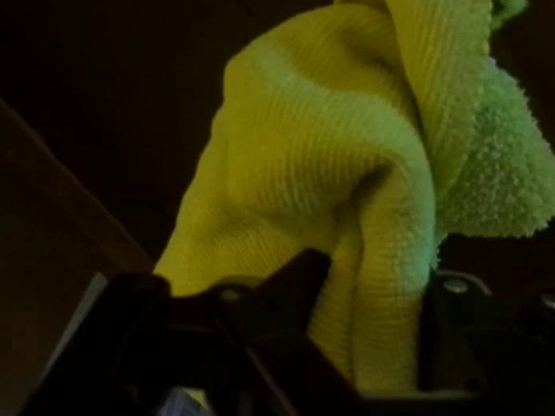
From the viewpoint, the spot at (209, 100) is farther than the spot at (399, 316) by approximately 14.3 in.
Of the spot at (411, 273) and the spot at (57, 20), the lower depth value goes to the spot at (411, 273).
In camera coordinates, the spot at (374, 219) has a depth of 5.2 in.
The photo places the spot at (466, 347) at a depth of 4.4 in.
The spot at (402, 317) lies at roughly 5.2 in from the camera.
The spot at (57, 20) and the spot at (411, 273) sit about 16.7 in from each other.
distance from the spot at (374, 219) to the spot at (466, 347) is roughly 1.3 in
